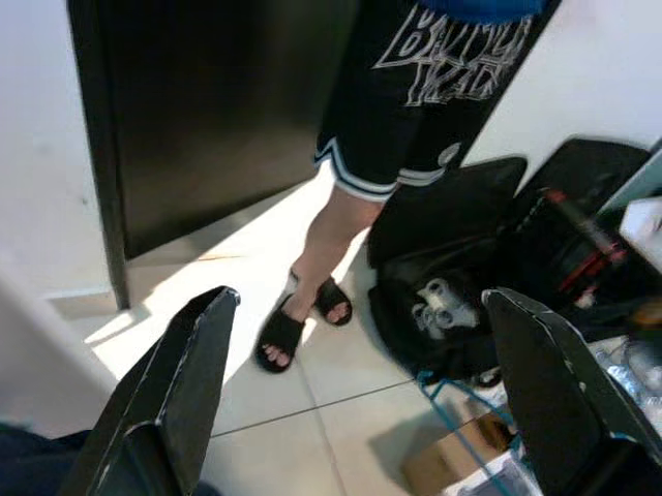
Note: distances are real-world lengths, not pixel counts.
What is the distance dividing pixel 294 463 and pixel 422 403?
1.203 ft

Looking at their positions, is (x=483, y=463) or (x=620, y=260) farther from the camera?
(x=620, y=260)

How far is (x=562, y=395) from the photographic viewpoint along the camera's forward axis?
7.8 centimetres

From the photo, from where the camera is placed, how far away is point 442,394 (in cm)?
112.8

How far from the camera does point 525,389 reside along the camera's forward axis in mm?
91

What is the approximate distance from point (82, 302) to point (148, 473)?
1.028 m

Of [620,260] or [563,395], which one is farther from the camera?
[620,260]

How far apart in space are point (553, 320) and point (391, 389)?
1072 mm

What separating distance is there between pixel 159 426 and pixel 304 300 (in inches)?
39.31

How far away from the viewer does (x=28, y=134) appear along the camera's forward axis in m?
0.662

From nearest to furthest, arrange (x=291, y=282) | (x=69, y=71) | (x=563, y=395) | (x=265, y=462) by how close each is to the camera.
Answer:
(x=563, y=395) → (x=69, y=71) → (x=265, y=462) → (x=291, y=282)

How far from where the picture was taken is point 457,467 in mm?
823

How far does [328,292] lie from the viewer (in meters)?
1.185

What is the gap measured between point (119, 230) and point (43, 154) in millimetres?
212

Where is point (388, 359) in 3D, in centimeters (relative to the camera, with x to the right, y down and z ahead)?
(14.3, 30.9, 115.1)

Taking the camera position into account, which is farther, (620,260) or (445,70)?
(620,260)

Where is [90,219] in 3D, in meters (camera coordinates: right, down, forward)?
(-0.469, -0.049, 0.814)

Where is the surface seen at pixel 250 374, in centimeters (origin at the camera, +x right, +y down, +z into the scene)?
(-20.1, 30.8, 101.1)

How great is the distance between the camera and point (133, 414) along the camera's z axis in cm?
6.8

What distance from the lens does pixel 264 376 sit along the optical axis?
3.340ft

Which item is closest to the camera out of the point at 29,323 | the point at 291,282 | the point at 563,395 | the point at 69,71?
the point at 563,395

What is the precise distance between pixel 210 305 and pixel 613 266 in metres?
1.315

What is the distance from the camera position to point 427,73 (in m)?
0.672
